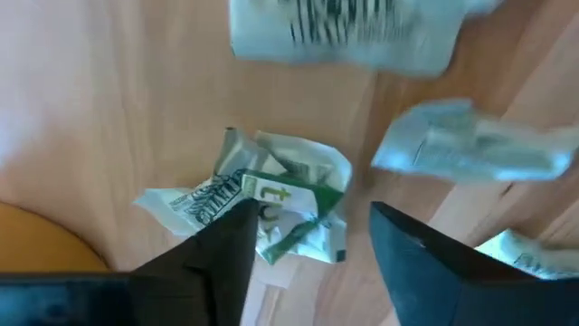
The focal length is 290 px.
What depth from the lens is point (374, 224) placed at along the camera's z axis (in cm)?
10.6

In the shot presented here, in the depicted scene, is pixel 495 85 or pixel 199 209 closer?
pixel 495 85

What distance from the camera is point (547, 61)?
0.08m

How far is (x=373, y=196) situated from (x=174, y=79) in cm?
8.3

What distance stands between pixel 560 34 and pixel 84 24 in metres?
0.14

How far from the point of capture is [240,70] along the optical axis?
0.09 meters

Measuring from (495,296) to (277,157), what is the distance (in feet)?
0.23

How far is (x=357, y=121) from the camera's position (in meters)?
0.10

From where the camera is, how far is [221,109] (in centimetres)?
9.9

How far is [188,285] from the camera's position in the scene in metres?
0.05

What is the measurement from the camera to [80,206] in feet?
0.43

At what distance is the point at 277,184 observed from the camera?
102mm

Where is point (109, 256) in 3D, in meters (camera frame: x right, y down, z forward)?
(-0.094, 0.047, 0.151)

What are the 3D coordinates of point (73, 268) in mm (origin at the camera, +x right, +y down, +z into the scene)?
(-101, 48, 134)

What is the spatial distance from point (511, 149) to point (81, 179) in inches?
6.36

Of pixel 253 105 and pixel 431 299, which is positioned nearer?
pixel 431 299

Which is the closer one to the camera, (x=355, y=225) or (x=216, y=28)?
(x=216, y=28)
